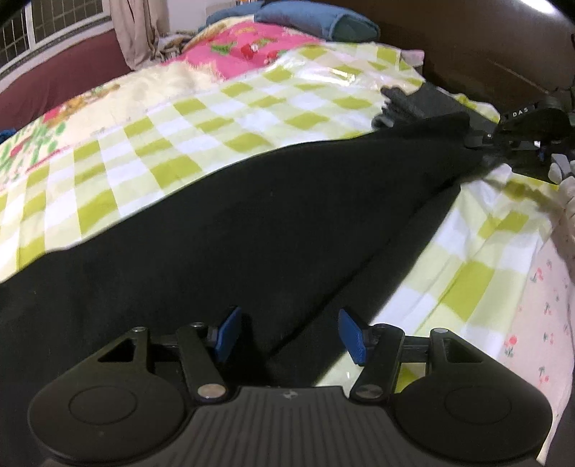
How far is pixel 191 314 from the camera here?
0.504 ft

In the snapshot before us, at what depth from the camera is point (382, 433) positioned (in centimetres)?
4.5

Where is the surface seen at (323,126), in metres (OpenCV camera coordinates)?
(0.048, -0.181, 0.358)

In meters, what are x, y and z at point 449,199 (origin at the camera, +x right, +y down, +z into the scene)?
(0.162, -0.053, 0.237)

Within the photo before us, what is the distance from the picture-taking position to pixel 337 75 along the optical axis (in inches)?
18.50

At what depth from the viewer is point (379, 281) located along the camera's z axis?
0.600 feet

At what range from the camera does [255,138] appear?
350mm

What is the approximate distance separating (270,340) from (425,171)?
209mm

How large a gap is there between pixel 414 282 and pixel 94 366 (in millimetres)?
202

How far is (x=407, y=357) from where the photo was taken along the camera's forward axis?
0.300 feet

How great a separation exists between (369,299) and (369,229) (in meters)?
0.057

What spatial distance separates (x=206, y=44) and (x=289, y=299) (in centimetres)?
91.7

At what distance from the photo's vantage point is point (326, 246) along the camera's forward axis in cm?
18.7

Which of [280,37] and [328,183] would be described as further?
[280,37]

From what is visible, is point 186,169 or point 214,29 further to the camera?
point 214,29

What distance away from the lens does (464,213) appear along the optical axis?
23.0 cm

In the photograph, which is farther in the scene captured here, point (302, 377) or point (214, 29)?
point (214, 29)
